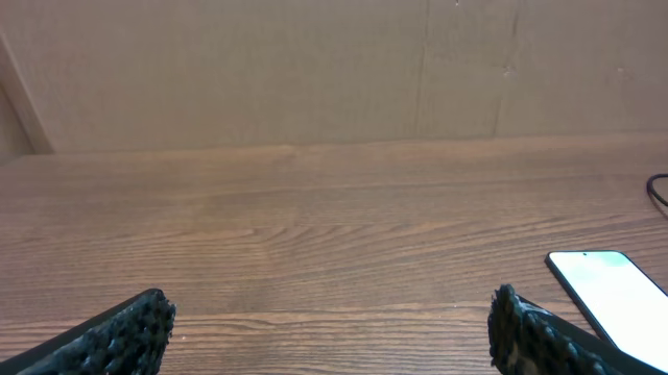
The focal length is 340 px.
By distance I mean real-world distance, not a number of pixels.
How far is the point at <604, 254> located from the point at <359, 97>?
40.4 cm
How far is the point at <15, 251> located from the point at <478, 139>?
68.3 cm
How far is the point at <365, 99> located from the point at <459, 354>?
43.3 cm
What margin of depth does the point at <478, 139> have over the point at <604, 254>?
27.7 cm
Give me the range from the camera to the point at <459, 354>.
25.8 cm
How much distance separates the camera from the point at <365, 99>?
58.5 cm
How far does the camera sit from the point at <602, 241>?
36.4 cm
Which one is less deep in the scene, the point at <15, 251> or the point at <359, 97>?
the point at <15, 251>
